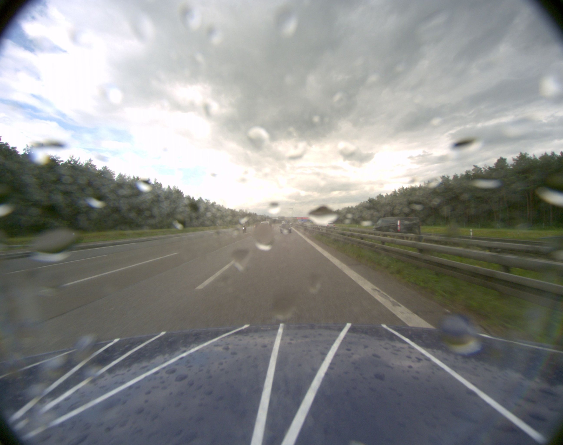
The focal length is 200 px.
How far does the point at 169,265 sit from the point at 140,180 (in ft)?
209

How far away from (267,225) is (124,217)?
4027 cm

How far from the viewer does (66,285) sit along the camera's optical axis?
5636 millimetres

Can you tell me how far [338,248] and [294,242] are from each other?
14.8ft

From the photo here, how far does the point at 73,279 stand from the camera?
20.7 feet

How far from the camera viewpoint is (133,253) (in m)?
11.7

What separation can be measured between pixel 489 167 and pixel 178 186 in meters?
90.3

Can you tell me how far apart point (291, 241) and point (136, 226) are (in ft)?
151

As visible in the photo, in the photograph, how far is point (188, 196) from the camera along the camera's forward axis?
7177 cm

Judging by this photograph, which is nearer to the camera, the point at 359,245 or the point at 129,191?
the point at 359,245

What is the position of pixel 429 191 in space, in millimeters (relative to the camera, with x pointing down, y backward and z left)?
(-10384, -61932, -45950)

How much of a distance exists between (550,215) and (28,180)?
95298 mm

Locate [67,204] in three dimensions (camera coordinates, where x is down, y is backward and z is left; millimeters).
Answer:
(-2956, -28988, 31554)

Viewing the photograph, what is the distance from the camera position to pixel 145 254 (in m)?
11.4

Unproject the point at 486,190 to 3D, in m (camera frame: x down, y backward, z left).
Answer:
(-7.84, -45.34, -46.70)

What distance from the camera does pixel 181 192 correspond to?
67.2 m

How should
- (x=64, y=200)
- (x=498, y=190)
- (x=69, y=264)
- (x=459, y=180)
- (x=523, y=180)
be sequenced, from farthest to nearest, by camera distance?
(x=459, y=180) > (x=498, y=190) > (x=523, y=180) > (x=64, y=200) > (x=69, y=264)

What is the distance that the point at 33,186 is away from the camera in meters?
27.9

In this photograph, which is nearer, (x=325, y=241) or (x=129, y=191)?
(x=325, y=241)

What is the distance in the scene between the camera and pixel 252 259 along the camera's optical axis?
346 inches

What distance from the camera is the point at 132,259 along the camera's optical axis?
385 inches

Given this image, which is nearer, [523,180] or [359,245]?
[359,245]

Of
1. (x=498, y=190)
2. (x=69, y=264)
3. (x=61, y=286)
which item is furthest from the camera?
(x=498, y=190)
